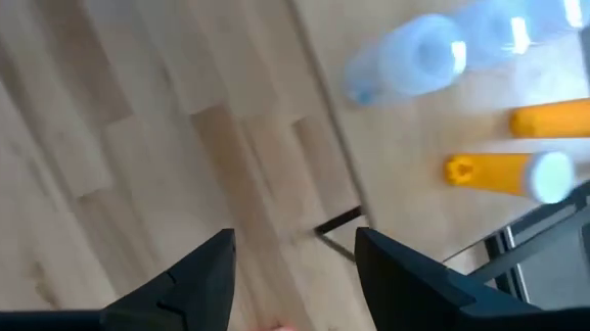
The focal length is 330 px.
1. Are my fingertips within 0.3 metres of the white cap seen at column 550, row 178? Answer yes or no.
Yes
